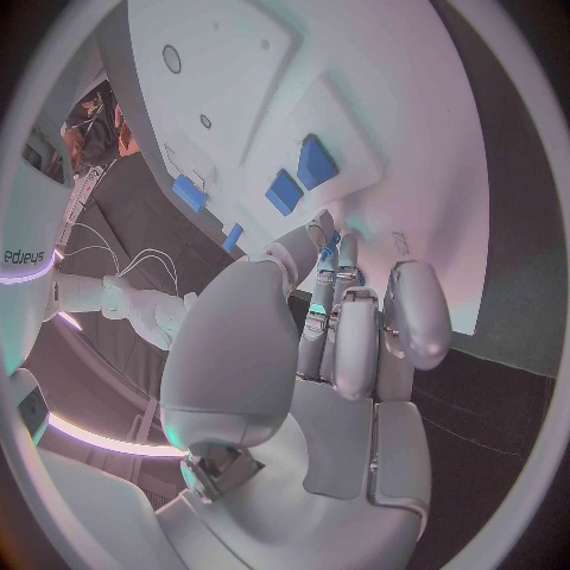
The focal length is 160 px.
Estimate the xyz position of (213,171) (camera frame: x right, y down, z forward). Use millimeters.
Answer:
(-90, -112, 165)

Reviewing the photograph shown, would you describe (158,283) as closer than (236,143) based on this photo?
No

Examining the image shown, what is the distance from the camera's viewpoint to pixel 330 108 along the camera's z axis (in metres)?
0.055

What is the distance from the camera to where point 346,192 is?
8.8 centimetres

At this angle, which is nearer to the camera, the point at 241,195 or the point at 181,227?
the point at 241,195

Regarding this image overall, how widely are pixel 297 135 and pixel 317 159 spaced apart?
0.018m

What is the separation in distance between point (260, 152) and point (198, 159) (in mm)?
99

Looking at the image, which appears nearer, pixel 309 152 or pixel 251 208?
pixel 309 152

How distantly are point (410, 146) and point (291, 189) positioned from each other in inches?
3.05

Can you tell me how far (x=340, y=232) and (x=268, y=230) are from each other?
10.9 cm

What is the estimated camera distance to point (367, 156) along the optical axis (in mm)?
63

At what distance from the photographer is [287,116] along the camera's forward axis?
70 mm

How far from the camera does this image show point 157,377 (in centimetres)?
112.5

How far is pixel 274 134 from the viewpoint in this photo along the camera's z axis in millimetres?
85

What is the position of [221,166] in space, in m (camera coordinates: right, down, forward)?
(-0.073, -0.106, 0.151)

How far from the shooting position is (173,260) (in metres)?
1.085

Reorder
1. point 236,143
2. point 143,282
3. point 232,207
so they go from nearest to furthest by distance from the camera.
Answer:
point 236,143
point 232,207
point 143,282

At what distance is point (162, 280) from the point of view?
1048 millimetres

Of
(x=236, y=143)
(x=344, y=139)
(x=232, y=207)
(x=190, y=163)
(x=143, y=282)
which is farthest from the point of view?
(x=143, y=282)

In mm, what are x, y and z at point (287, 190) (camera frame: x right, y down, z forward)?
(0, -54, 105)

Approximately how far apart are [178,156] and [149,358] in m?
1.636

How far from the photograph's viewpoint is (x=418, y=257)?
0.095 metres

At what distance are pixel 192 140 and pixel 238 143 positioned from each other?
8.1 cm
